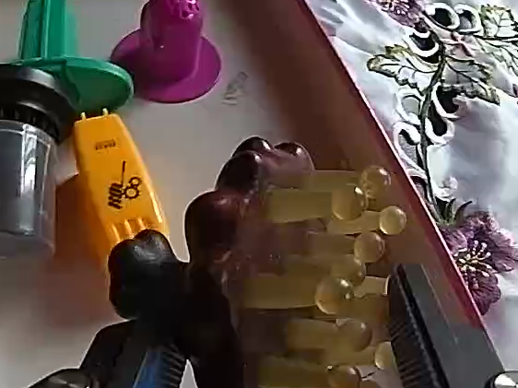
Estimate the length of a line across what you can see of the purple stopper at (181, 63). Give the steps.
True span ~ 5.2 cm
Edges: (141, 12), (205, 93)
Apparent span = sqrt((205 - 141)**2 + (93 - 12)**2) = 103 px
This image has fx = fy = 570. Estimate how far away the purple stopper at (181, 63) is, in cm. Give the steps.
Distance = focal length * true span / apparent span = 570 * 5.2 / 103 = 28.8 cm
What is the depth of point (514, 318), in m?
0.245
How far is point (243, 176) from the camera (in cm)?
11.3
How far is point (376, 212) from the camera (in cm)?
11.2
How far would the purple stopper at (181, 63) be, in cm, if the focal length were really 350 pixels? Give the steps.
Distance = focal length * true span / apparent span = 350 * 5.2 / 103 = 17.7 cm
